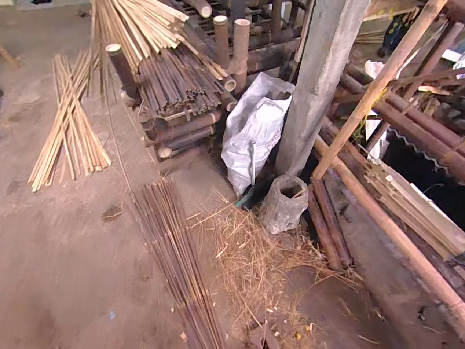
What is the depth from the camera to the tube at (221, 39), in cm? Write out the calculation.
Opposite edges: (220, 15), (222, 68)
Actual size across the line of sight ≈ 27.7 cm
Size in pixels = √((222 - 220)² + (68 - 15)²) = 53 px
Focal length ≈ 240 px
Depth = focal length × actual size / size in pixels = 240 × 27.7 / 53 = 125.4 cm
